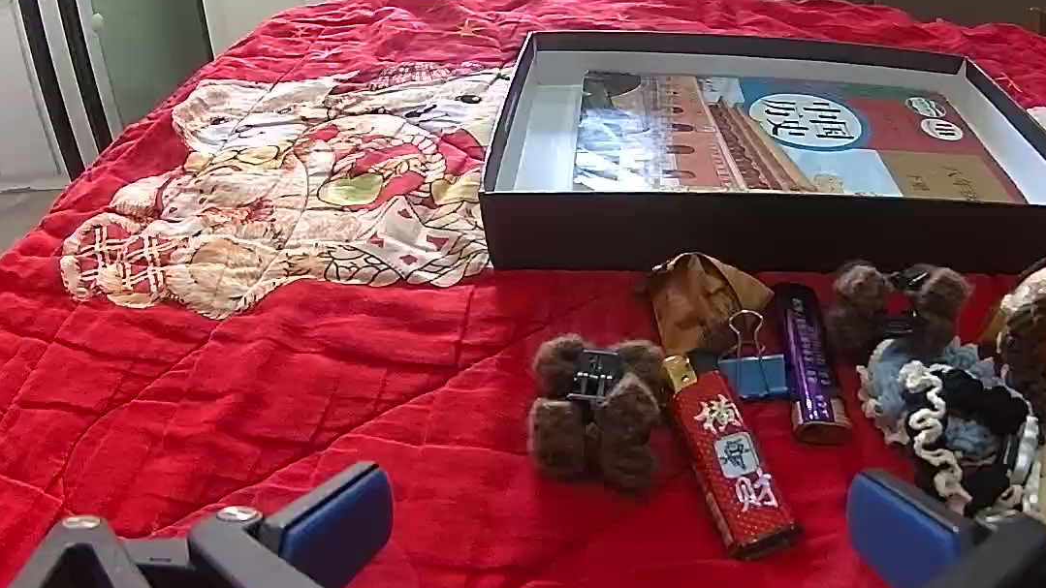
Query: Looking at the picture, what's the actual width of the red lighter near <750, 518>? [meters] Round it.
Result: approximately 0.02 meters
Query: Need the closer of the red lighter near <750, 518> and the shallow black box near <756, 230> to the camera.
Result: the red lighter
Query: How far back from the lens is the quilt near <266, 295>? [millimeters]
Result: approximately 307 millimeters
